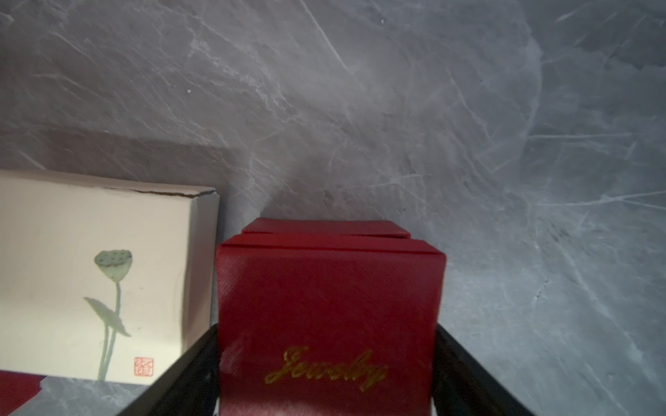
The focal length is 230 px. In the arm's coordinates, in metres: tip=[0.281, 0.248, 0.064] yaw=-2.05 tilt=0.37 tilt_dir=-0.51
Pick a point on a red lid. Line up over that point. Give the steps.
Red lid: at (330, 305)
Spot straight below the gripper: (327, 336)
Error right in the picture ≈ 0.000 m
Error up in the picture ≈ 0.017 m
Picture right, in the arm's axes = (cos(yaw), sin(yaw)) = (cos(-2.05), sin(-2.05)) = (-0.461, -0.887)
Picture up, in the arm's axes = (-sin(yaw), cos(yaw)) = (0.887, -0.461)
Move = error right × picture right + error up × picture up = 0.000 × (-0.461, -0.887) + 0.017 × (0.887, -0.461) = (0.015, -0.008) m
New position = tip + move = (0.281, 0.248) + (0.015, -0.008) = (0.296, 0.240) m
Distance to move = √(0.015² + (-0.008)²) = 0.017 m
Lined up before the move (within 0.02 m)? 0.017 < 0.02, so yes
